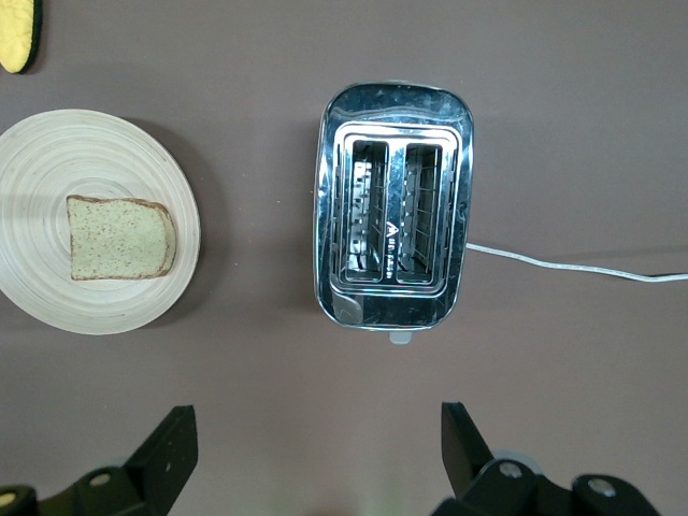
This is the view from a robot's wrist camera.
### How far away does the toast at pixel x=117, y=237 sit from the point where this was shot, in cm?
~56 cm

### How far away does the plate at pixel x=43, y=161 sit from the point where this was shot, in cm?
~55 cm

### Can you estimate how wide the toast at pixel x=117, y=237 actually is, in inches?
~6 in

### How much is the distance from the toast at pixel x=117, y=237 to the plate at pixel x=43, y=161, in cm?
~14 cm

